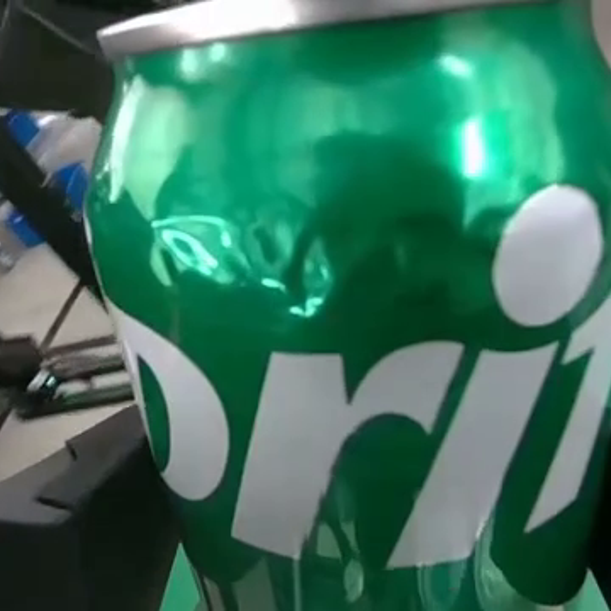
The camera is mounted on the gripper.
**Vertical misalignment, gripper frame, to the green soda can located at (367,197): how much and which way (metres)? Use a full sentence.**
For the arm to point straight at the green soda can located at (367,197), its up/down shift in the gripper's own frame is 0.05 metres up.

